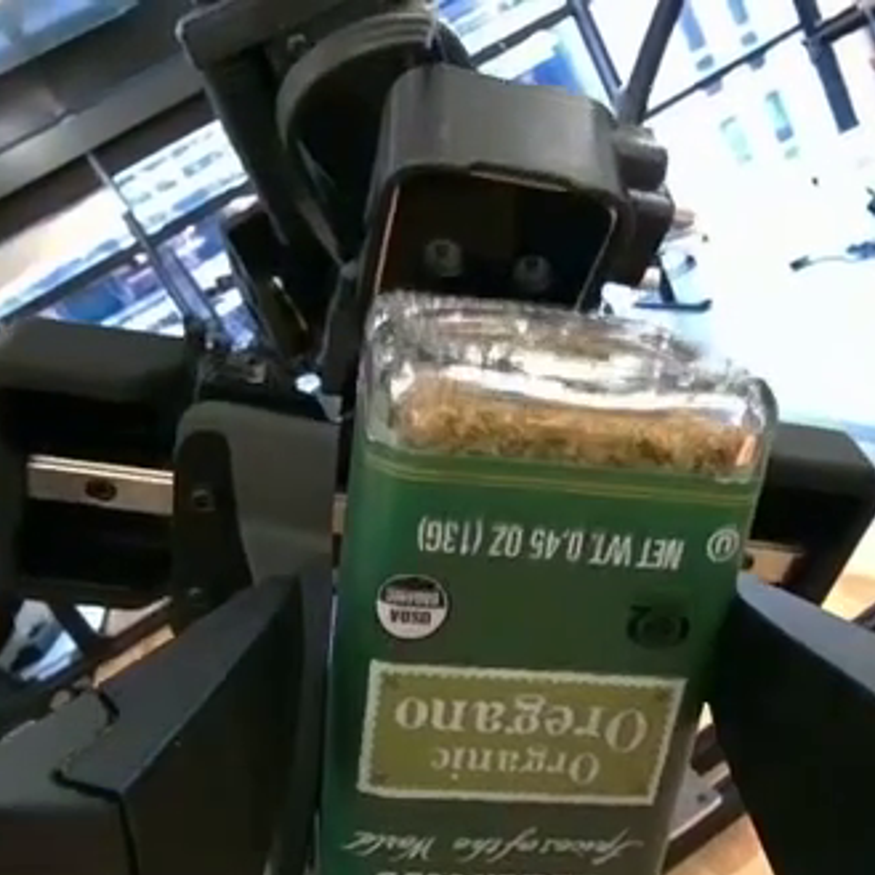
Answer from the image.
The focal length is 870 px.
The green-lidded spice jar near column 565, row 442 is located 1.4 in from the end effector's fingertips.
